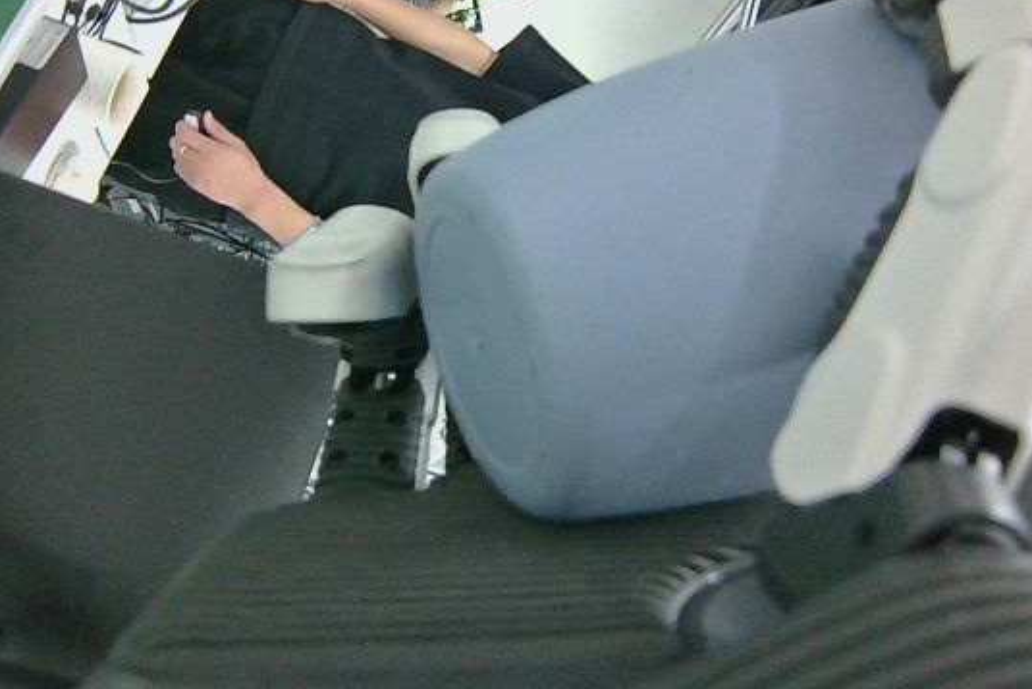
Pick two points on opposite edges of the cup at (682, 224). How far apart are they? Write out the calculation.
True size ≈ 5.1 cm
Endpoints: (630, 73), (769, 474)
Size in the image = √((769 - 630)² + (474 - 73)²) = 424 px
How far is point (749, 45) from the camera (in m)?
0.113
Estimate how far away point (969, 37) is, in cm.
8.3
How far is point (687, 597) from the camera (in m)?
0.080
